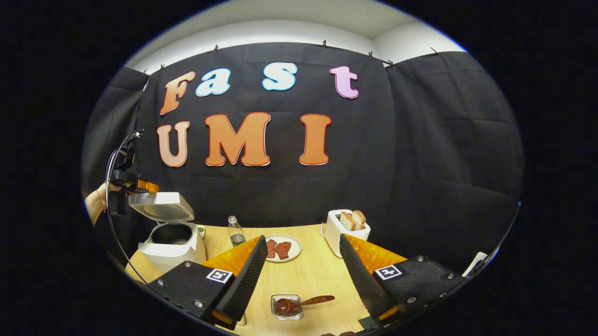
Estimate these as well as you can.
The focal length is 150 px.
distance camera pixel 374,87
Measure in cm.

75.0 centimetres

If I'm looking through this camera, how far away is pixel 303,255, in cm?

51.9 centimetres

Work out which of pixel 213,242 and pixel 385,160 is closer to the camera.

pixel 213,242

